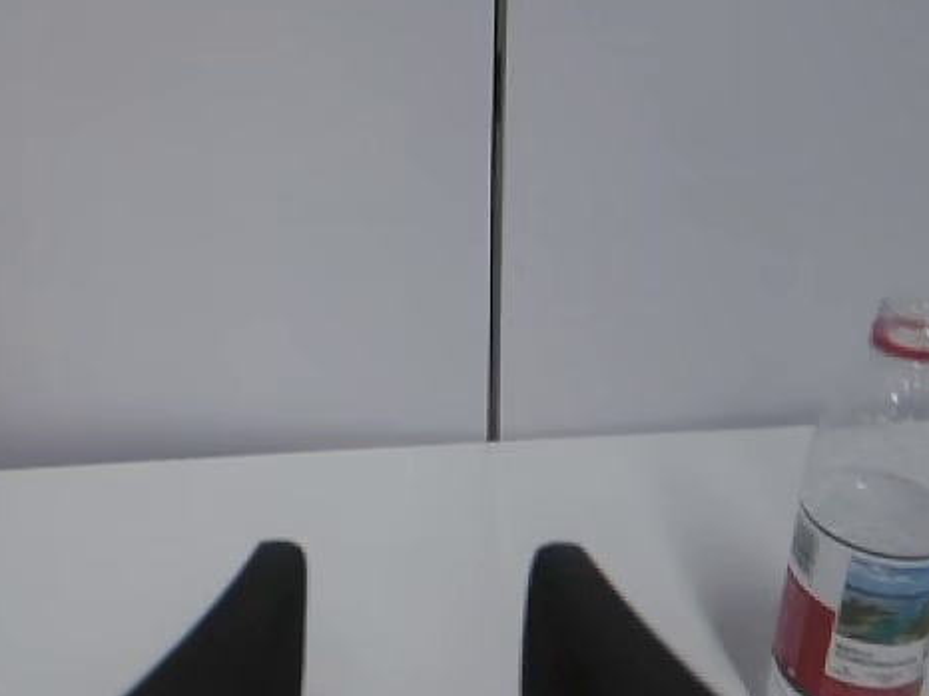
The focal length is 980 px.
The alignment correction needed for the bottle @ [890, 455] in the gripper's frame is 190 millimeters to the right and 114 millimeters down.
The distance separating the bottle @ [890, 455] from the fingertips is 336 millimeters.
